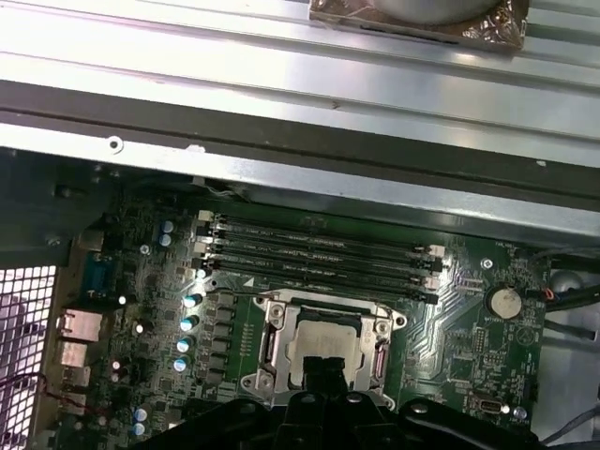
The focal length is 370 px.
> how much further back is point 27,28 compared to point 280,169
About 18.2 centimetres
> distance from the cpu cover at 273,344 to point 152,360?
About 8.2 centimetres
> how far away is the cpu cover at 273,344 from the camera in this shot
About 24.2 centimetres
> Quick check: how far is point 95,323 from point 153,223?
About 7.2 centimetres
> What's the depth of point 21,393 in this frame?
About 20.0 centimetres
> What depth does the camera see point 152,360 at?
About 24.7 centimetres
